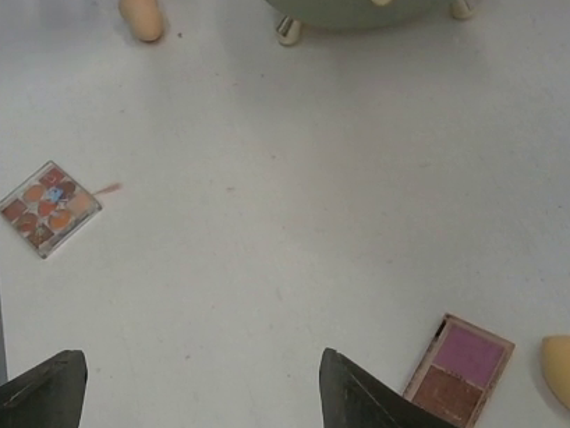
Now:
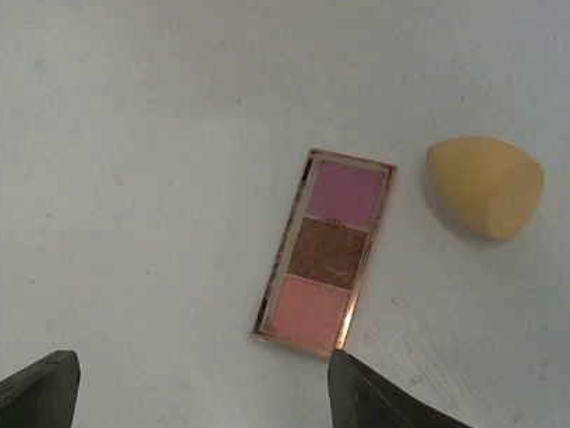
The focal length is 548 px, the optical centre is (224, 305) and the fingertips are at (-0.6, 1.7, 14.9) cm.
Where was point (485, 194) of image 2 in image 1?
out of view
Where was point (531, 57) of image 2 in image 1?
out of view
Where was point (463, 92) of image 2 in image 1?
out of view
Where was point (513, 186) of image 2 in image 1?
out of view
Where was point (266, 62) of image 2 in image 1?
[418, 237]
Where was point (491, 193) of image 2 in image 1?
out of view
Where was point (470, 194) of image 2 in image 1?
out of view
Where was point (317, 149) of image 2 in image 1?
[451, 315]
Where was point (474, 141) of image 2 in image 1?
out of view
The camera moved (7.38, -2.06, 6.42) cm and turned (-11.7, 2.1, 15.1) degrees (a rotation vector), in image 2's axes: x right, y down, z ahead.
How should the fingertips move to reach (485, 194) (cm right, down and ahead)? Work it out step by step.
Match in image 1: out of view, so can't triangulate
Depth ~ 24.1 cm
Right of the camera = (x - centre x) * depth / focal length = (485 - 224) * 24.1 / 548 = 11.5 cm
Down from the camera = (y - centre y) * depth / focal length = (194 - 305) * 24.1 / 548 = -4.9 cm
Offset = (right, down, depth) - fingertips = (11.5, -4.9, 24.1) - (-0.6, 1.7, 14.9) = (12.1, -6.6, 9.2) cm
Between the fingers? no
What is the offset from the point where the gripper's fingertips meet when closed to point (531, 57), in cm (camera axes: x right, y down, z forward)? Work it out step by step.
Match in image 1: out of view, so can't triangulate
Depth ~ 27.9 cm
Right of the camera ~ 15.9 cm
Down from the camera ~ -12.8 cm
Offset = (right, down, depth) - fingertips = (15.9, -12.8, 27.9) - (-0.6, 1.7, 14.9) = (16.5, -14.5, 13.0) cm
Between the fingers? no
